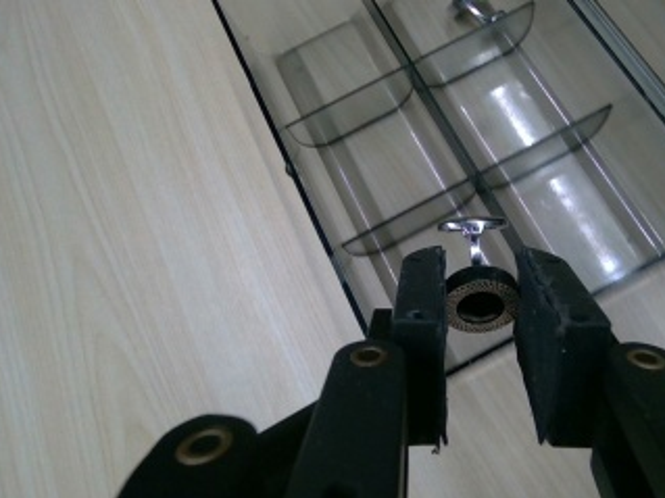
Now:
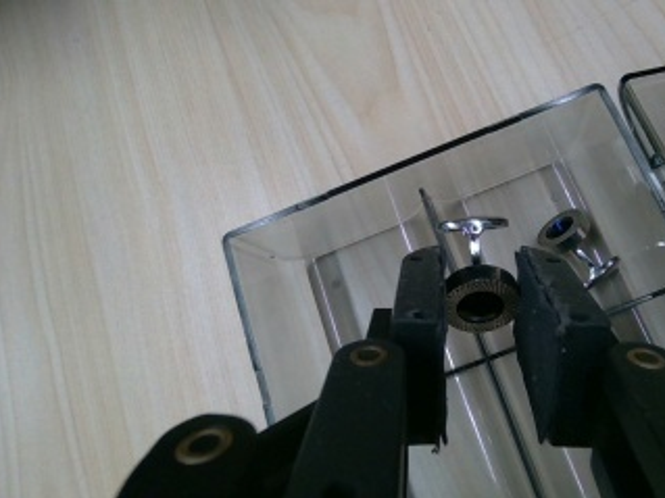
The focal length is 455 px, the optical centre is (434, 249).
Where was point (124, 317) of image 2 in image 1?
[127, 122]
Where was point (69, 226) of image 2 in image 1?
[72, 65]
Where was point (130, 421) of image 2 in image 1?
[140, 192]
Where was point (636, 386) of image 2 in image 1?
on the gripper
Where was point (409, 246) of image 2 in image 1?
[353, 37]
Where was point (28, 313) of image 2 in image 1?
[43, 132]
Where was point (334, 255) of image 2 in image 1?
[295, 51]
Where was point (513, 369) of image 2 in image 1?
[439, 100]
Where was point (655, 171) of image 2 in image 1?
out of view
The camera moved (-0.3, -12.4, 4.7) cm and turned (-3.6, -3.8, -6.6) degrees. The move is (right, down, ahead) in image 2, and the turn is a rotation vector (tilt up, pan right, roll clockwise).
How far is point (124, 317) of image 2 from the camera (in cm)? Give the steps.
Match in image 1: (127, 122)
Lens distortion: small
Without the rotation = (127, 122) rotated by (3.6, 3.8, 6.6) degrees = (181, 64)
Parallax in y = 64 - 317 = -253 px
Pixels from centre = 64 - 249 = -185 px
Depth = (focal length * move down - pixels from centre * move ahead) / parallax = (455 * (-12.4) - (-185) * 4.7) / (-253) = (-5642 - (-869.5)) / (-253) = -4772.5 / (-253) = 18.9 cm
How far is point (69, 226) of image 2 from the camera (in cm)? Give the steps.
Match in image 1: (72, 65)
Lens distortion: small
Without the rotation = (72, 65) rotated by (3.6, 3.8, 6.6) degrees = (133, 2)
Parallax in y = 2 - 226 = -224 px
Pixels from centre = 2 - 249 = -247 px
Depth = (focal length * move down - pixels from centre * move ahead) / parallax = (455 * (-12.4) - (-247) * 4.7) / (-224) = (-5642 - (-1160.9)) / (-224) = -4481.1 / (-224) = 20.0 cm
